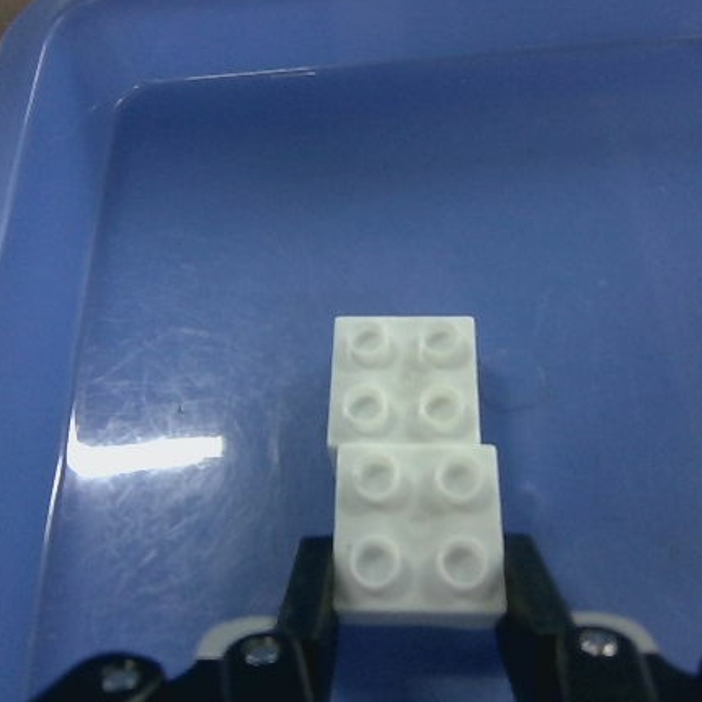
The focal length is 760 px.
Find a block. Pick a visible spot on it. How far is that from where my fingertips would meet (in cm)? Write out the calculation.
Where the fingertips would meet: at (413, 583), depth ≈ 16.0 cm
Block: at (417, 537), depth ≈ 14.4 cm
Forward = object depth - fingertip depth = 14.4 - 16.0 = -1.6 cm
Right of the fingertips ≈ 0.0 cm
Down from the fingertips ≈ -1.4 cm
Total distance = sqrt(forward^2 + right^2 + down^2) = sqrt((-1.6)^2 + 0.0^2 + (-1.4)^2) = 2.1 cm
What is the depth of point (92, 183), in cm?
22.7
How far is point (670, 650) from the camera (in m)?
0.153
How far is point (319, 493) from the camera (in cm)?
17.5
